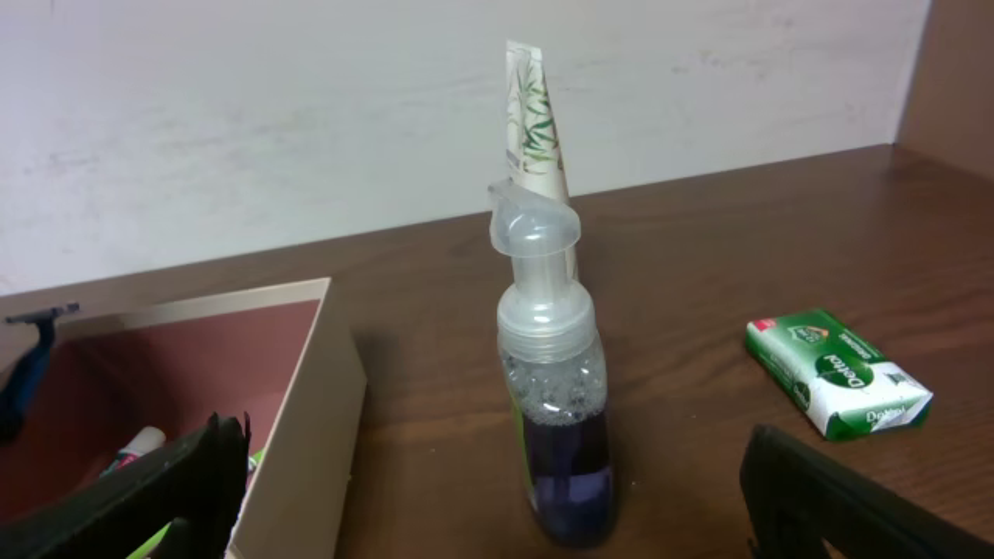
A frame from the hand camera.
Q1. Suppose the arm on whichever side of the frame is closer handles the green packet at 858,395. Is that the left-side arm?
a) yes
b) no
A1. b

Q2. Which side of the green packet at 858,395 is the inner side, facing the bottle at 547,328, in the image, right or left?
a) right
b) left
A2. b

Q3. In an unaltered print of this photo, which half, right or left, should you tell a friend to check for the part of the box at 229,354?
a) right
b) left
A3. b

